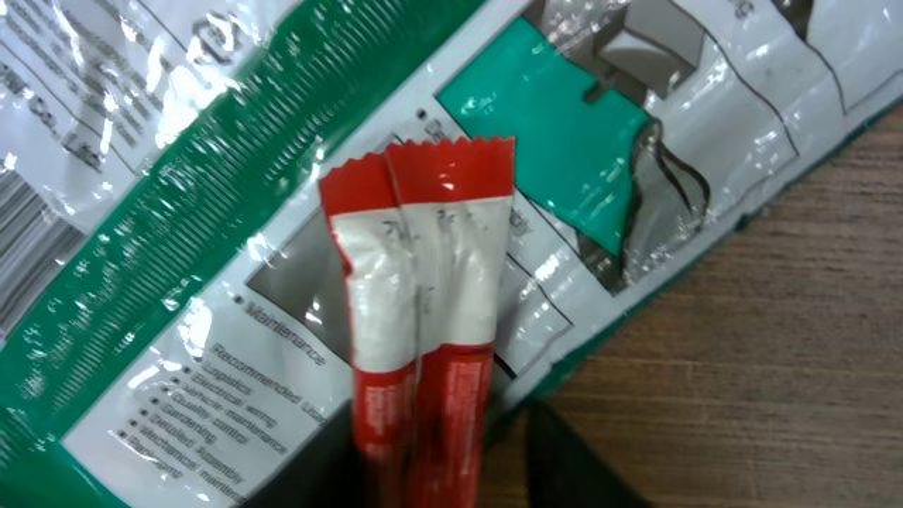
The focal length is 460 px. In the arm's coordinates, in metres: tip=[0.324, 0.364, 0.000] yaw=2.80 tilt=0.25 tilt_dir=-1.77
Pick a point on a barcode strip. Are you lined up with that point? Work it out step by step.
Barcode strip: at (38, 240)
Where the gripper would land: (446, 420)
Error right in the picture ≈ -0.077 m
Error up in the picture ≈ 0.037 m
Picture right, in the arm's axes = (cos(yaw), sin(yaw)) = (cos(2.80), sin(2.80)) = (-0.942, 0.335)
Picture up, in the arm's axes = (-sin(yaw), cos(yaw)) = (-0.335, -0.942)
Move = error right × picture right + error up × picture up = -0.077 × (-0.942, 0.335) + 0.037 × (-0.335, -0.942) = (0.060, -0.061) m
Target = tip + move = (0.324, 0.364) + (0.060, -0.061) = (0.384, 0.303) m
Distance to move = √(0.060² + (-0.061)²) = 0.086 m
Lined up (within 0.02 m)? 0.086 ≥ 0.02, so no
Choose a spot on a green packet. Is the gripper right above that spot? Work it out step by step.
Green packet: at (177, 353)
Where the gripper would land: (446, 420)
Error right in the picture ≈ -0.053 m
Error up in the picture ≈ 0.015 m
Picture right, in the arm's axes = (cos(yaw), sin(yaw)) = (cos(2.80), sin(2.80)) = (-0.942, 0.335)
Picture up, in the arm's axes = (-sin(yaw), cos(yaw)) = (-0.335, -0.942)
Move = error right × picture right + error up × picture up = -0.053 × (-0.942, 0.335) + 0.015 × (-0.335, -0.942) = (0.045, -0.032) m
Target = tip + move = (0.324, 0.364) + (0.045, -0.032) = (0.369, 0.332) m
Distance to move = √(0.045² + (-0.032)²) = 0.055 m
Lined up (within 0.02 m)? 0.055 ≥ 0.02, so no
